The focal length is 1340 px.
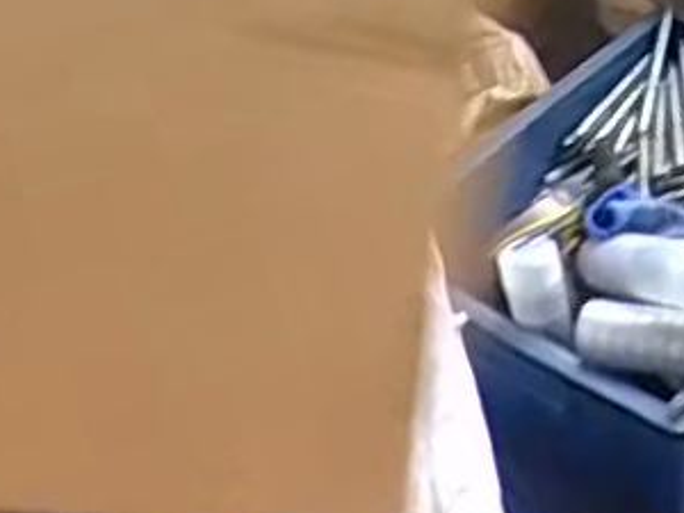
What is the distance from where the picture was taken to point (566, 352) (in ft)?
2.778

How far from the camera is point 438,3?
35.3cm

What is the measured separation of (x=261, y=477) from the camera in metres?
0.348

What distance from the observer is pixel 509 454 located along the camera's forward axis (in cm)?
92.0

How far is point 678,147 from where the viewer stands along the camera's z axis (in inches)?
41.71

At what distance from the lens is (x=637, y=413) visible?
2.679ft

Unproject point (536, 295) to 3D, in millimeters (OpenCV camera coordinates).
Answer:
(125, 25, 858)

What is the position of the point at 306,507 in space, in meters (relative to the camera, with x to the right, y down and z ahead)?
(-0.008, 0.063, 0.347)

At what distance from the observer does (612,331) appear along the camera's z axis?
834 mm

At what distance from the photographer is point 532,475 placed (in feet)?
3.013

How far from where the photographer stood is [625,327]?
82.7 centimetres
